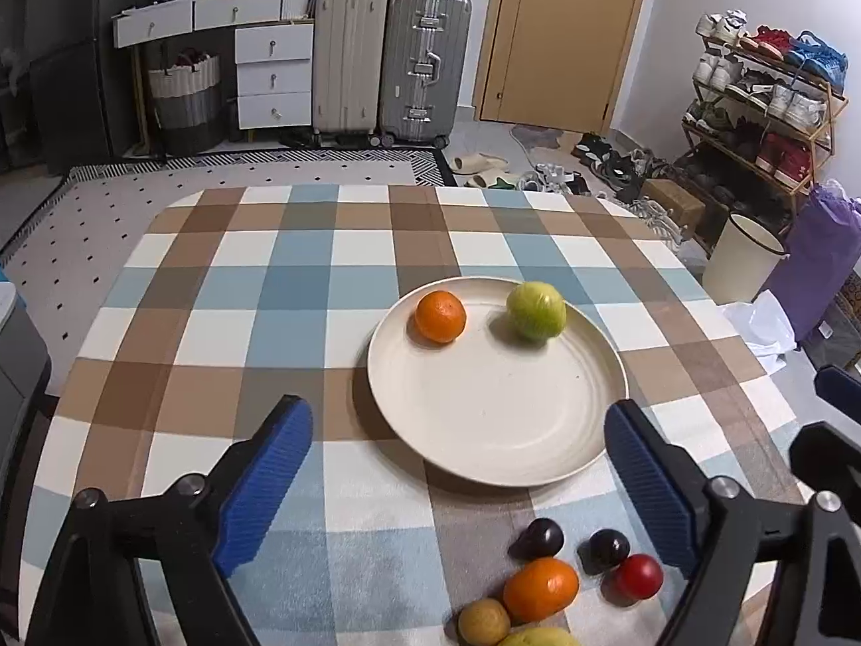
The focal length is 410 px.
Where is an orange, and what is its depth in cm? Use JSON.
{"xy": [544, 587], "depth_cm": 16.3}
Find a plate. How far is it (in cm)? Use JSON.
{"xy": [504, 410], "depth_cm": 28.9}
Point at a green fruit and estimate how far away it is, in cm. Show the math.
Location: (534, 305)
Endpoints: (527, 282), (547, 338)
Apparent size = √((547 - 527)² + (338 - 282)²) = 59 px
Actual size ≈ 4.8 cm
Distance = focal length × actual size / apparent size = 410 × 4.8 / 59 = 33.4 cm
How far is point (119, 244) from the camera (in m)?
0.999
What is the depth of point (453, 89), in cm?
164.9
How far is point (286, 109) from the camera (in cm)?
156.2
